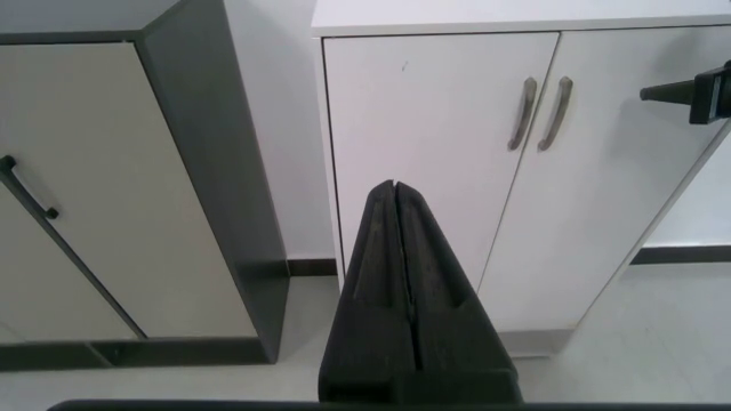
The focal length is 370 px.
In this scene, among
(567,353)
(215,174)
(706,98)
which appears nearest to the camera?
(706,98)

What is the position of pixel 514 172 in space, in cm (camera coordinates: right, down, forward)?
(22.2, -5.4, 55.0)

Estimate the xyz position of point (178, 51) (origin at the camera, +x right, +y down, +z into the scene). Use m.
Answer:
(-0.239, -0.206, 0.492)

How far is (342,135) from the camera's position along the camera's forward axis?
0.50m

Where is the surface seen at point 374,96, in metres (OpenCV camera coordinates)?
(0.014, -0.138, 0.460)

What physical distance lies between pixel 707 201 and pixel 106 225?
1.46 meters

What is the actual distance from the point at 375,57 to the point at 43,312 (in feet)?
2.81

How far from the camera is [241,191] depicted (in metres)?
0.74

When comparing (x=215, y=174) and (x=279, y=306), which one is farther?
(x=279, y=306)

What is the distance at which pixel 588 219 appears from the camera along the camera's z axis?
0.62 metres

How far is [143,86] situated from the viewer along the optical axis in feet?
1.46

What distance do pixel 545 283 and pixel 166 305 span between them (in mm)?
763

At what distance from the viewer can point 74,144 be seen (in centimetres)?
50.1

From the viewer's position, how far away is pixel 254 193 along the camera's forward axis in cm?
82.1

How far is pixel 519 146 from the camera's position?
0.52 metres

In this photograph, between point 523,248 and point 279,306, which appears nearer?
point 523,248

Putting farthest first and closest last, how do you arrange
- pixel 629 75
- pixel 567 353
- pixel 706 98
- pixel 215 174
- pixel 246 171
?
pixel 567 353 → pixel 246 171 → pixel 215 174 → pixel 629 75 → pixel 706 98

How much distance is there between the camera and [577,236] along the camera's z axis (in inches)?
25.47

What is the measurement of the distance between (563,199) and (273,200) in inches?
26.15

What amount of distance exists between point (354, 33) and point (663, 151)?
457mm

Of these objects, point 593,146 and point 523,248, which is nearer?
point 593,146

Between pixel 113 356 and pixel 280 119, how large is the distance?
28.87 inches

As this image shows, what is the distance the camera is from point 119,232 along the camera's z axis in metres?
0.62
